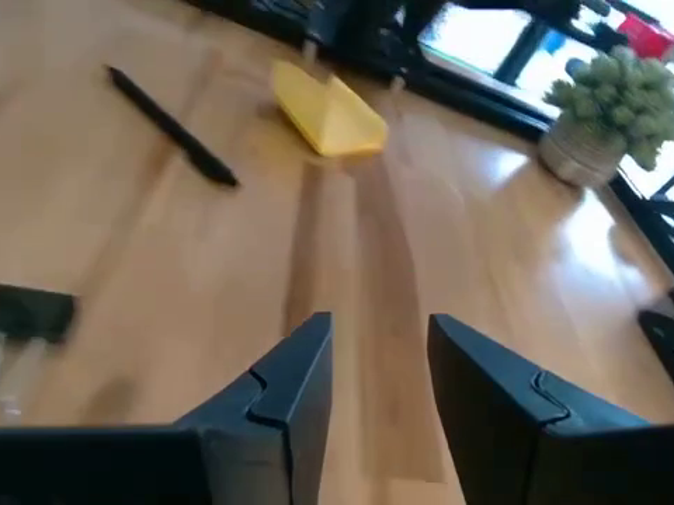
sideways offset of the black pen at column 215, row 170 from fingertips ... left 96 mm
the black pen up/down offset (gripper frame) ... up 1 mm
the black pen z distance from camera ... 300 mm
